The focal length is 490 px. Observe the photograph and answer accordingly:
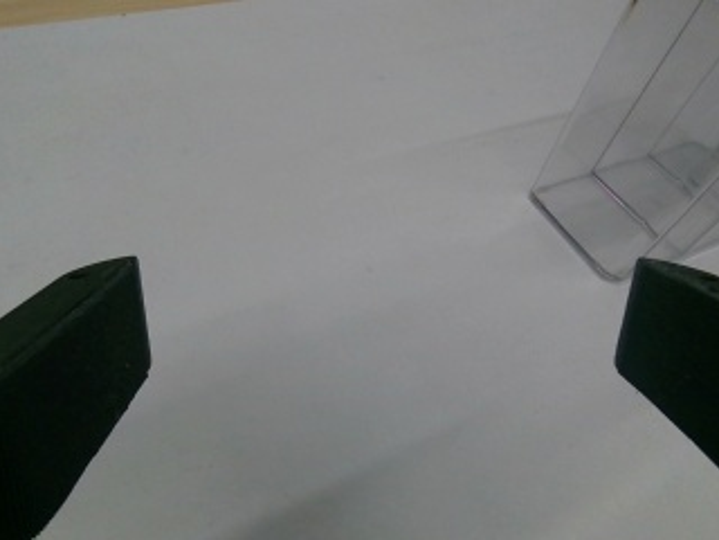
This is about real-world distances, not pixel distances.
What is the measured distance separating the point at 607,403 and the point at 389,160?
5.51 inches

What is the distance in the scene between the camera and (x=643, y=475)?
0.16 metres

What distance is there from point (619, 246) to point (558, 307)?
0.04m

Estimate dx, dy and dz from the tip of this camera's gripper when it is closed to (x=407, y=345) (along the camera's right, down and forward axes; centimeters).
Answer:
(1.0, 2.5, 6.6)

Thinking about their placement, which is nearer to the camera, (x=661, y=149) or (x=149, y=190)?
(x=661, y=149)

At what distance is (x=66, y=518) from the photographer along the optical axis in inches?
5.13

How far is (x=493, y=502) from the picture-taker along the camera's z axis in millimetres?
149

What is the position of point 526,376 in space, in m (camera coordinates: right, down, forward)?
(0.060, 0.038, 0.176)

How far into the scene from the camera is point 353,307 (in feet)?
0.60

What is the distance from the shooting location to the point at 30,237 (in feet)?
0.60

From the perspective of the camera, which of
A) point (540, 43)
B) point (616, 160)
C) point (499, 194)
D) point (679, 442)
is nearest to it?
point (679, 442)

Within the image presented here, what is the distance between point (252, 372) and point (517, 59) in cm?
26.5

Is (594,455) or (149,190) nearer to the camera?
(594,455)

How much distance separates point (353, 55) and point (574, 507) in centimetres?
25.7

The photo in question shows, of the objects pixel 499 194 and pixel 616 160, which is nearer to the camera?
pixel 616 160

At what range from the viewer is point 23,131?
8.56 inches

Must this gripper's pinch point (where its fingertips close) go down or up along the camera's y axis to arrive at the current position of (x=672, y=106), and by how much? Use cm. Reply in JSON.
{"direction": "up", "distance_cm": 5.7}

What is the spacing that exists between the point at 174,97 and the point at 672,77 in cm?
21.7

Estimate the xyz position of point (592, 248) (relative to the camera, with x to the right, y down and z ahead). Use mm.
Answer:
(100, -9, 212)

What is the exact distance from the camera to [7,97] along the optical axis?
0.755 ft

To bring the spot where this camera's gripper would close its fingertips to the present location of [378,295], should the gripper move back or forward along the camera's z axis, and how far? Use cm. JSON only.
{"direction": "forward", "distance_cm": 7.7}

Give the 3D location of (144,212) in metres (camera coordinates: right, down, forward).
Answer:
(-0.088, -0.024, 0.198)

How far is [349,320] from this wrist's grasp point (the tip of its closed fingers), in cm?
7.2

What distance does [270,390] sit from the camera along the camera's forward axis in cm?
16.1

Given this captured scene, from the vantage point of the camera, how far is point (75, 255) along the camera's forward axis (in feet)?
0.59

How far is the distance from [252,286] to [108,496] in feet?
0.27

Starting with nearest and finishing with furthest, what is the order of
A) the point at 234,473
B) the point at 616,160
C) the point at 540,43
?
the point at 234,473 < the point at 616,160 < the point at 540,43
